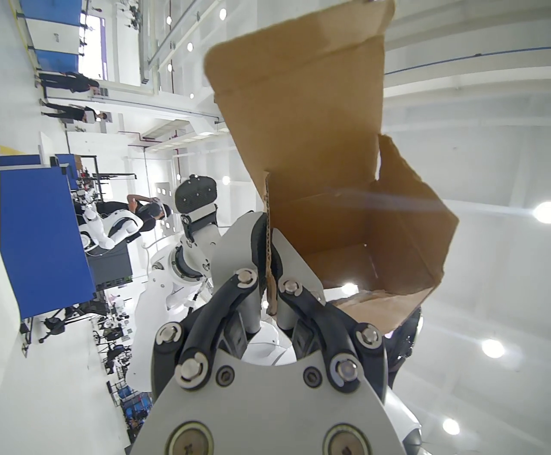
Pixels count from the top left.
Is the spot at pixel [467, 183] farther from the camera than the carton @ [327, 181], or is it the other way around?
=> the spot at pixel [467, 183]
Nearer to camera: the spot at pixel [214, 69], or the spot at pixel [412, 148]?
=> the spot at pixel [214, 69]
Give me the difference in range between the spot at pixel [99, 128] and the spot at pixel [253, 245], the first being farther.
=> 5.56 meters
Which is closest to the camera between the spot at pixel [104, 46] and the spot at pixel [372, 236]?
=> the spot at pixel [372, 236]
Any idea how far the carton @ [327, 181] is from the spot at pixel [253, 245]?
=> 0.08 meters
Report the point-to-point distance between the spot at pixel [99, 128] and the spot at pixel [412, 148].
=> 8.06 meters
